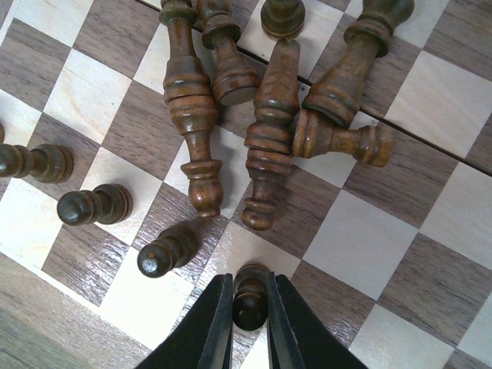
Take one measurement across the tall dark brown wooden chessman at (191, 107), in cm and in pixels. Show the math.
Real size ≈ 1.6 cm
Opposite edges: (169, 112), (215, 102)
Size in the image = √((215 − 169)² + (112 − 102)²) = 47 px
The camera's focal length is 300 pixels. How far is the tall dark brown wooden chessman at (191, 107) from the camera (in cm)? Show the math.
Depth = focal length × real size ÷ size in the image = 300 × 1.6 ÷ 47 = 10.2 cm
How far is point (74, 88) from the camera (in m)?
0.12
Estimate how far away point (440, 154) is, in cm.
10.4
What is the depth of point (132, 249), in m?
0.12
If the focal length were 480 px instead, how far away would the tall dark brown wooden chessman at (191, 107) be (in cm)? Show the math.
Depth = focal length × real size ÷ size in the image = 480 × 1.6 ÷ 47 = 16.3 cm
